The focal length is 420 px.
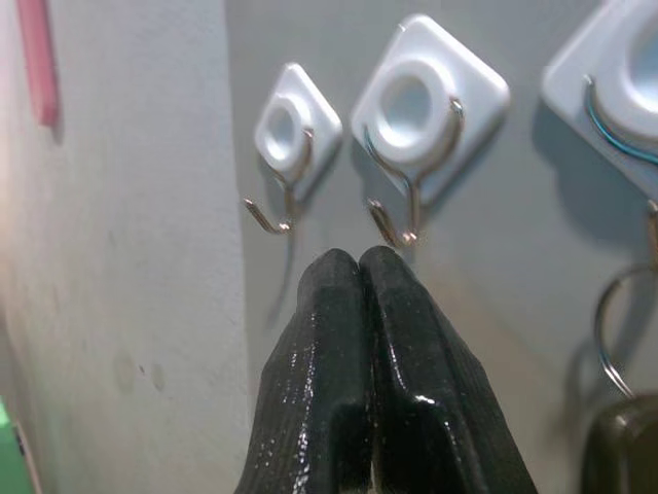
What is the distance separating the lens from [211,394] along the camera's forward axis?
11.04 inches

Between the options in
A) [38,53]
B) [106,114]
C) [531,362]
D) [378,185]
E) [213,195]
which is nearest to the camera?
[531,362]

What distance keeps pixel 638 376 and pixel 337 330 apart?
0.072 m

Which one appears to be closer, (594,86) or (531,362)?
(594,86)

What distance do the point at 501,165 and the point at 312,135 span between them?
2.80 inches

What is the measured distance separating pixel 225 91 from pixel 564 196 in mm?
167

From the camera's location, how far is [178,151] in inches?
10.29

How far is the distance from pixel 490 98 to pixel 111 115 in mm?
327

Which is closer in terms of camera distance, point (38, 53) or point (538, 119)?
point (538, 119)

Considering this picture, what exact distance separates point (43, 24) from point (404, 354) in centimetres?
53.8

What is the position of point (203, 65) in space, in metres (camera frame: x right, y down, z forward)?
(-0.066, -0.094, 0.219)

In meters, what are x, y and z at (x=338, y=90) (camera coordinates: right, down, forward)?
(0.004, -0.053, 0.146)

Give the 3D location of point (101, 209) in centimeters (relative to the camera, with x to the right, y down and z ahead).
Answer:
(-22.6, -3.3, 41.3)

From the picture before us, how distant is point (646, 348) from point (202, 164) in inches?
8.66

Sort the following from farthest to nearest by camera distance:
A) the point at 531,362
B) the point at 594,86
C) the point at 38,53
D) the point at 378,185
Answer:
the point at 38,53, the point at 378,185, the point at 531,362, the point at 594,86

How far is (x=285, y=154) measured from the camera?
164 millimetres

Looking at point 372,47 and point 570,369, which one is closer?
point 570,369

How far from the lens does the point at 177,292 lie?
0.996ft

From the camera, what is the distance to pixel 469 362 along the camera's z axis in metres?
0.065

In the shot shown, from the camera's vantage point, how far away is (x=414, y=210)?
0.131 m

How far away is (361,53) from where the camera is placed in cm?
13.5

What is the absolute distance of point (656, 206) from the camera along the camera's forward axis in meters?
0.084

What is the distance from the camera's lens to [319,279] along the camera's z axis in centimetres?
7.9
